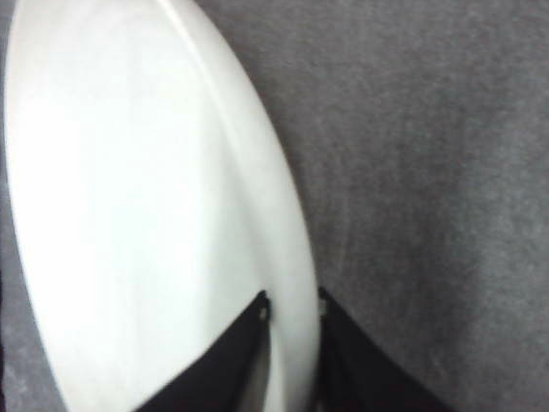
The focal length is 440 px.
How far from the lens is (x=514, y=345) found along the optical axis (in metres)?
0.13

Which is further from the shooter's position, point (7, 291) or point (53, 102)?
point (7, 291)

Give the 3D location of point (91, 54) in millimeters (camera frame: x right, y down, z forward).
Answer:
(-74, -61, 181)

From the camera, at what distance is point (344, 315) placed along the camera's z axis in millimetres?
109

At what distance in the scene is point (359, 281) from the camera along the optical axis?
0.15 m

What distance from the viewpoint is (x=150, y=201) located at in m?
0.19

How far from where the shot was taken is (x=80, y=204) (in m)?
0.23

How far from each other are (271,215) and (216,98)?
31 millimetres

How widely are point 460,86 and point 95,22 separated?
13.5 centimetres

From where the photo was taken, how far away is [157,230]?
0.623ft

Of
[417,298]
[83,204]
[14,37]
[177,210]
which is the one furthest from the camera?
[83,204]

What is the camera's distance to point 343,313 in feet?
0.36

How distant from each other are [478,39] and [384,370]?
97mm

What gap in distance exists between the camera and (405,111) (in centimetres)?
13.7

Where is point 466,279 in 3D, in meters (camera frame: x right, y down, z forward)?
(0.059, 0.023, 0.134)

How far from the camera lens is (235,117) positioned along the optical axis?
0.10m

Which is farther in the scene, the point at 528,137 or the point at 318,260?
the point at 318,260

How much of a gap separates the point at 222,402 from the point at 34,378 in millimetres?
261

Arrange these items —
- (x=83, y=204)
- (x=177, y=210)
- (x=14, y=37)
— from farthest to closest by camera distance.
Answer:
(x=83, y=204) > (x=14, y=37) > (x=177, y=210)

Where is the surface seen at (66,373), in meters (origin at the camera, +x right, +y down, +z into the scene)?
(-0.105, 0.085, 0.229)

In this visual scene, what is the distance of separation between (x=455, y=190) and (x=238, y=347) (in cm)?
8.2

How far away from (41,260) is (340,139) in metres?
0.18

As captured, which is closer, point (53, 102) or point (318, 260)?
point (318, 260)
